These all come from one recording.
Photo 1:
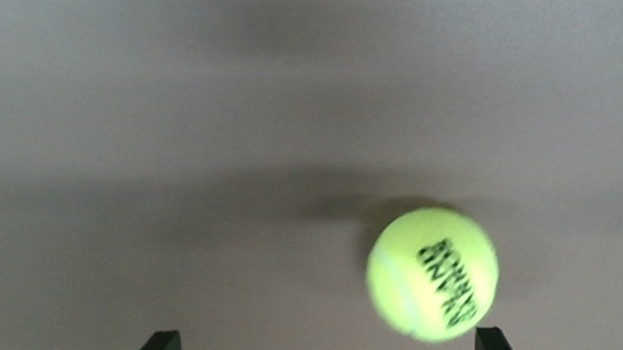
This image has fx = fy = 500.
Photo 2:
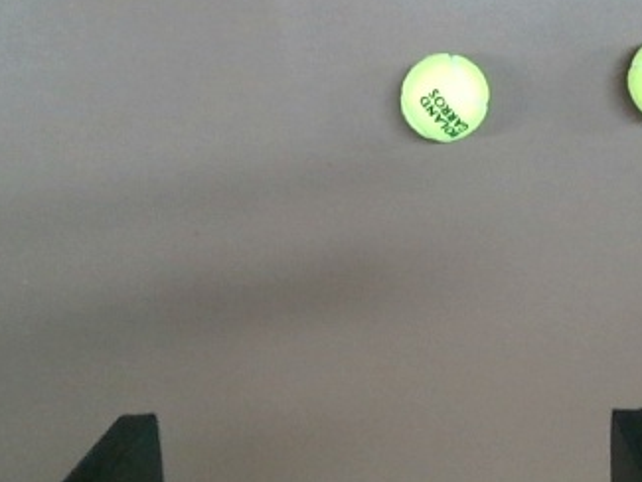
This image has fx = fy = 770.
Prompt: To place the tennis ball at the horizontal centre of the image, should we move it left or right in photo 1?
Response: left

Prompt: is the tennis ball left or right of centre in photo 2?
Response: right

